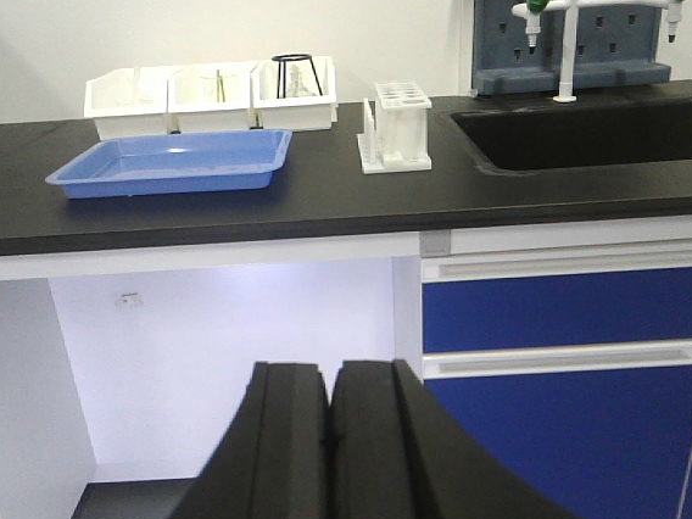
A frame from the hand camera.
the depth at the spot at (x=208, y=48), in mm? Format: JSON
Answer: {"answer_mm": 1351}
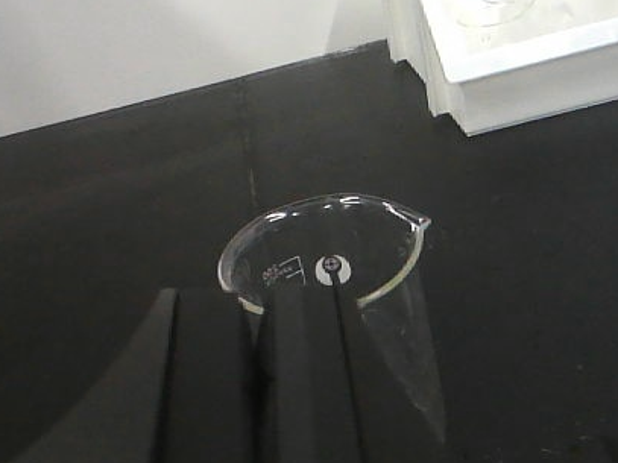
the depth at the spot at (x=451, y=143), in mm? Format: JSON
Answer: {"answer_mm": 544}
